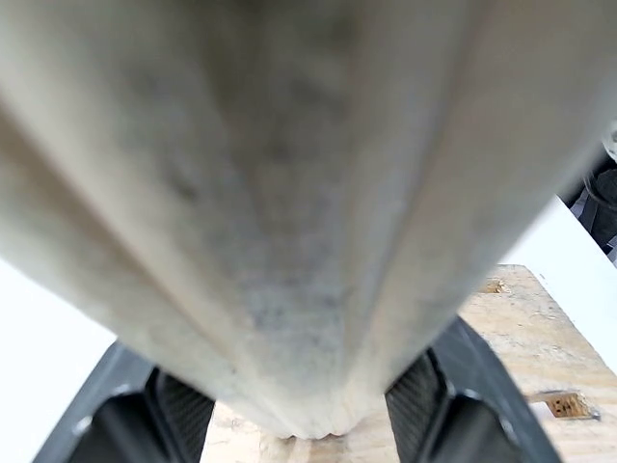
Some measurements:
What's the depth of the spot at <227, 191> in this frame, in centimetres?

Around 4 cm

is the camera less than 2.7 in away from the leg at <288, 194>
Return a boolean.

True

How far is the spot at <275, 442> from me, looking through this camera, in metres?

Around 0.10 m

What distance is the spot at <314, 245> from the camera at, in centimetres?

Around 4 cm

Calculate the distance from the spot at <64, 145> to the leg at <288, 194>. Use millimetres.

Around 28 mm

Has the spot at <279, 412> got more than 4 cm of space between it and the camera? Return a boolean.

True

